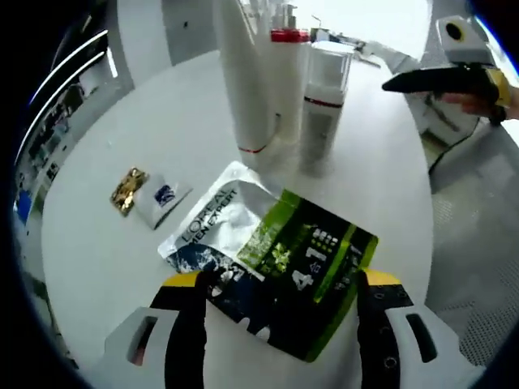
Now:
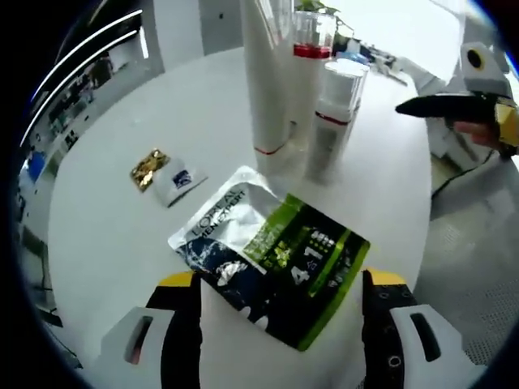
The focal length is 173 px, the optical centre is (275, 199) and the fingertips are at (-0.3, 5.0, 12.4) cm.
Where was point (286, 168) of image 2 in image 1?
[274, 165]
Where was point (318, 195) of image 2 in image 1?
[314, 189]
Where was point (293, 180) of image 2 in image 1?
[284, 176]
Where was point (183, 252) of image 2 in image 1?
[174, 261]
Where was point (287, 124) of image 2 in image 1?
[272, 117]
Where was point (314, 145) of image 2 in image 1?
[306, 134]
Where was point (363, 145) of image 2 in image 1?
[350, 131]
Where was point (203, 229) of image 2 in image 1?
[193, 234]
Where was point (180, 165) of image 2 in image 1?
[161, 181]
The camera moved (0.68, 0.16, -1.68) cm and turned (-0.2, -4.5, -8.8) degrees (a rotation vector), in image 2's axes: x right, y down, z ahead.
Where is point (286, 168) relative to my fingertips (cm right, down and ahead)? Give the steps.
Match in image 1: (274, 165)
Lens distortion: small
Without the rotation = (274, 165) rotated by (0.2, 4.5, 8.8) degrees = (293, 166)
Disparity in x = 293 - 286 = 7 px, too small to triangulate
Depth by eye ≈ 19.3 cm
Right of the camera = (x - centre x) · depth / focal length = (286 - 275) · 19.3 / 173 = 1.2 cm
Down from the camera = (y - centre y) · depth / focal length = (168 - 199) · 19.3 / 173 = -3.5 cm
Offset = (right, down, depth) - fingertips = (1.2, -3.5, 19.3) - (-0.3, 5.0, 12.4) = (1.5, -8.5, 6.9) cm
Between the fingers? no
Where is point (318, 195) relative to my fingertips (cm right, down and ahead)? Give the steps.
Match in image 1: (314, 189)
Lens distortion: small
Without the rotation = (314, 189) rotated by (0.2, 4.5, 8.8) degrees = (330, 195)
Disparity in x = 330 - 318 = 12 px
Pixels from centre = 330 - 275 = 55 px
Depth = (focal length · move right - pixels from centre · move ahead) / disparity = (173 · 0.68 - 55 · (-1.68)) / 12 = (117.64 - (-92.4)) / 12 = 210.04 / 12 = 17.5 cm
Right of the camera = (x - centre x) · depth / focal length = (318 - 275) · 17.5 / 173 = 4.3 cm
Down from the camera = (y - centre y) · depth / focal length = (195 - 199) · 17.5 / 173 = -0.4 cm
Offset = (right, down, depth) - fingertips = (4.3, -0.4, 17.5) - (-0.3, 5.0, 12.4) = (4.6, -5.4, 5.1) cm
Between the fingers? no
